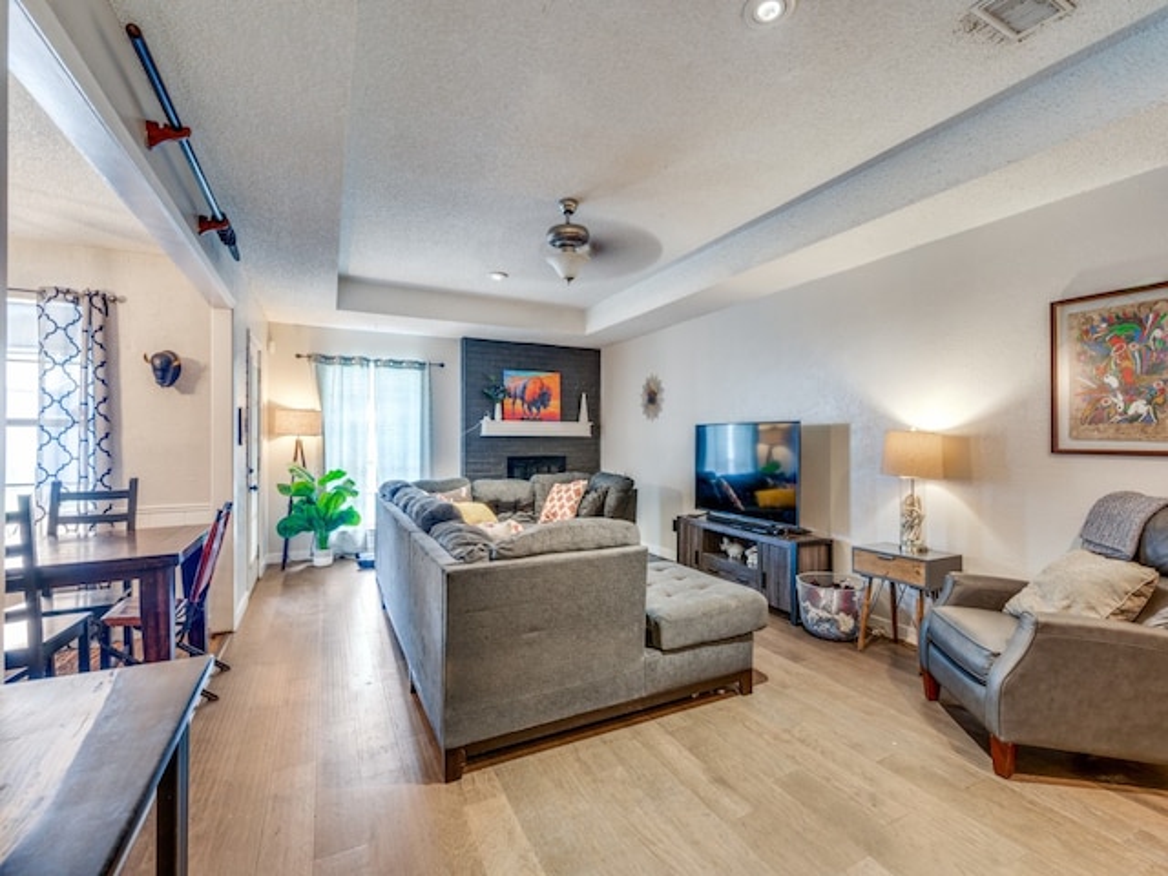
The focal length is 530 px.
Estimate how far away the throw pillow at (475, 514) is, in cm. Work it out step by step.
Edges: (454, 503), (497, 521)
Real span ≈ 41.9 cm
Span in pixels = √((497 - 454)² + (521 - 503)²) = 47 px
Distance = focal length × real span / span in pixels = 530 × 41.9 / 47 = 472.5 cm
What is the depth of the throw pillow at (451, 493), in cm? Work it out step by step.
Edges: (437, 496), (470, 484)
Real span ≈ 35.7 cm
Span in pixels = √((470 - 437)² + (496 - 484)²) = 35 px
Distance = focal length × real span / span in pixels = 530 × 35.7 / 35 = 540.6 cm
